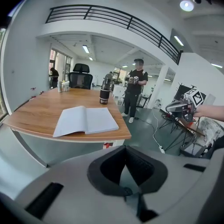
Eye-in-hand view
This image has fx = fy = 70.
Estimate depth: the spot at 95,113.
477 mm.
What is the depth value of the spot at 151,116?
2375 mm.
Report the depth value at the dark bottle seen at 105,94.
619 mm.
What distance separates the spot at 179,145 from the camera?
1081 mm.
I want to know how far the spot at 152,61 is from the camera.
2696 mm.
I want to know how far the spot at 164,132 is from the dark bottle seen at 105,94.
2015 mm.
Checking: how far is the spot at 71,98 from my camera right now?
681 mm.
